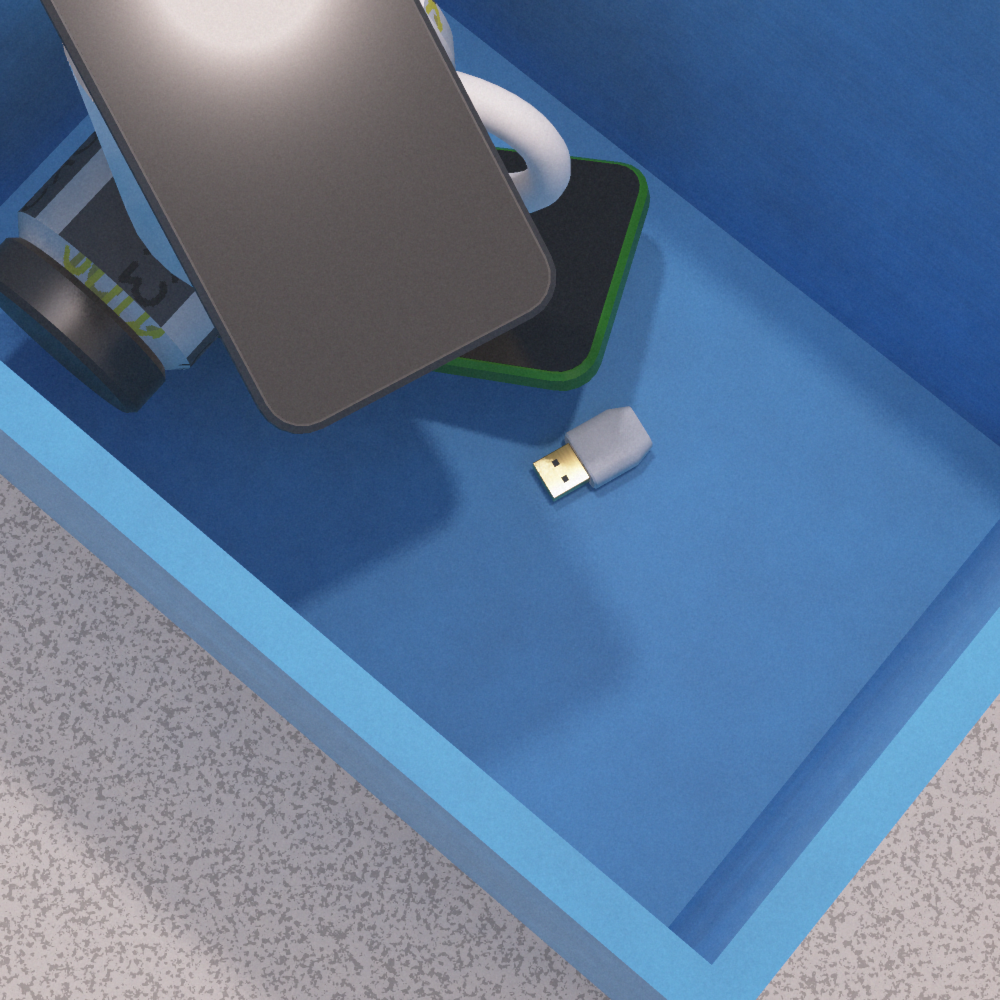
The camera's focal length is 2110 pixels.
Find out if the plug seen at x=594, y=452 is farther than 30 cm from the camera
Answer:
Yes.
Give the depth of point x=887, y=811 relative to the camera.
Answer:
36.7 cm.
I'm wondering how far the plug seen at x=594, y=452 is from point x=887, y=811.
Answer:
24.1 cm.
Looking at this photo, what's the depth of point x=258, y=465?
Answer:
60.4 cm.
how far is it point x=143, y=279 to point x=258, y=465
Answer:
8.6 cm.
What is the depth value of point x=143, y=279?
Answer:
53.4 cm.
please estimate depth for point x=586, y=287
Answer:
56.4 cm.
